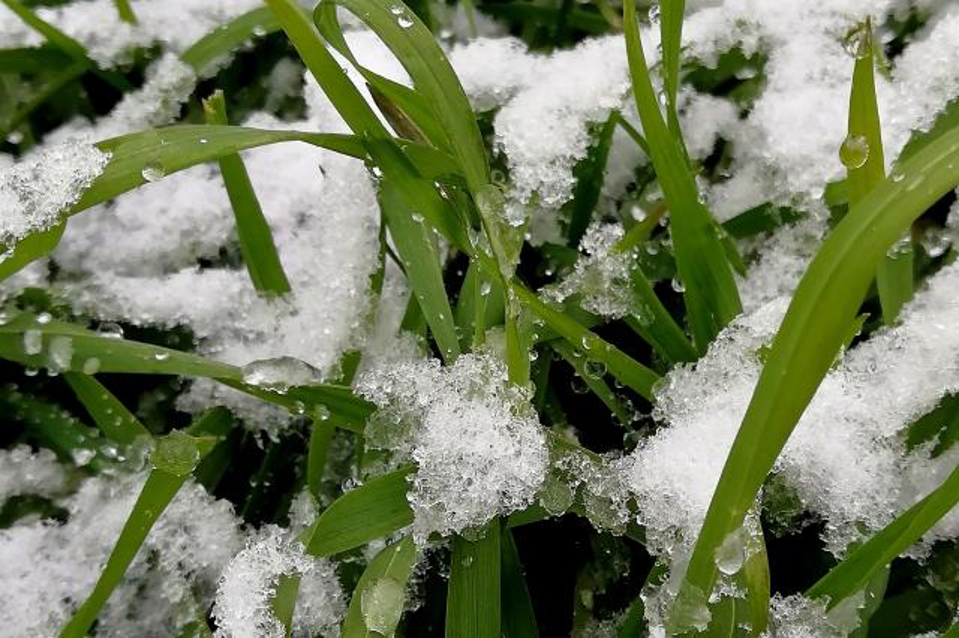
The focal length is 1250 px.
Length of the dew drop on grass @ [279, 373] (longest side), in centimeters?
1.1 cm
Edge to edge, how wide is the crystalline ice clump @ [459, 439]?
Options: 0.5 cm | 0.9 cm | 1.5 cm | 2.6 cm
2.6 cm
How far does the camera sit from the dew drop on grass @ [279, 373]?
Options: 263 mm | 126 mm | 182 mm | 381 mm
182 mm
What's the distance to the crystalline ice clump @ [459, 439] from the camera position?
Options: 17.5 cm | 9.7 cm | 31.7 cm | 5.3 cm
17.5 cm
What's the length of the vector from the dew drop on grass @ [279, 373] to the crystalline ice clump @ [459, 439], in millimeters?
29 mm
